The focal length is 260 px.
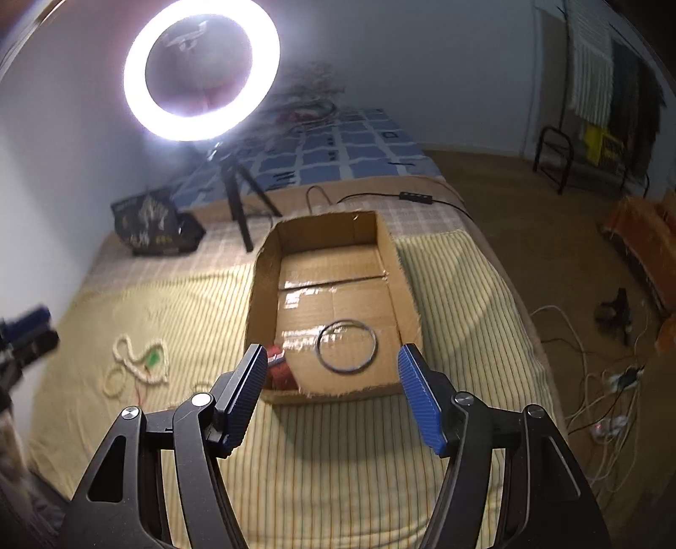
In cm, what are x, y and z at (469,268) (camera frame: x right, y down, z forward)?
(20.5, -1.8, 35.3)

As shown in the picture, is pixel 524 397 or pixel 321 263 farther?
pixel 321 263

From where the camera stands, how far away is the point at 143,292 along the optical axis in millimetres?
412

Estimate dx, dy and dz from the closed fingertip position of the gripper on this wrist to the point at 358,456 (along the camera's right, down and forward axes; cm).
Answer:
(2.5, 13.9, 8.7)

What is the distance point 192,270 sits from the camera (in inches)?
17.20

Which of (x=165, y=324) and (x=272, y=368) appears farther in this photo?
(x=165, y=324)

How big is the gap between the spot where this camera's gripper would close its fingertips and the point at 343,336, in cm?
18.1

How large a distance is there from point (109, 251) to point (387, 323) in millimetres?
759

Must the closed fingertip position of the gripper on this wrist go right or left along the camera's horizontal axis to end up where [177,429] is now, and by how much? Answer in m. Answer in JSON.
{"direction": "left", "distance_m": 0.047}

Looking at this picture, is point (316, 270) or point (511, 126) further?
point (511, 126)

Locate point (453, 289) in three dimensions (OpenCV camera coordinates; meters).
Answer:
(0.168, 0.012, 0.334)

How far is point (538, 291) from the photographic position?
701 millimetres

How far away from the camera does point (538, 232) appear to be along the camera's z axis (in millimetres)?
901

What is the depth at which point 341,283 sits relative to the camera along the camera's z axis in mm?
365

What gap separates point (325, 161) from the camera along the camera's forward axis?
738 millimetres

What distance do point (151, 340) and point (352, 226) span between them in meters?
0.373

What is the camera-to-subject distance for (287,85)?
32.74 inches

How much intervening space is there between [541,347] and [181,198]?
0.974 metres

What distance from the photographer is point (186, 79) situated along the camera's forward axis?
10.33 inches

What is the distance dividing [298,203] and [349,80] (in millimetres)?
1210

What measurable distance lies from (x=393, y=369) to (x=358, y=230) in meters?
0.219

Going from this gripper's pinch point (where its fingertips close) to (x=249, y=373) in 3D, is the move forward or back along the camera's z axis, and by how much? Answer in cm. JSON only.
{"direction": "back", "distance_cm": 3.4}

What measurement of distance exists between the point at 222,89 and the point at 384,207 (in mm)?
369

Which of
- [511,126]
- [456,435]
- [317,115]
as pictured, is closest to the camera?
[456,435]

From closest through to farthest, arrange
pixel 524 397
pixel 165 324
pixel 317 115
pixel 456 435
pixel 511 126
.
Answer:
pixel 456 435
pixel 524 397
pixel 165 324
pixel 317 115
pixel 511 126

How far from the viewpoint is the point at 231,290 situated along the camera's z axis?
1.269ft

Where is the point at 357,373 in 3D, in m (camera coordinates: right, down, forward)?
(0.027, 0.102, 0.273)
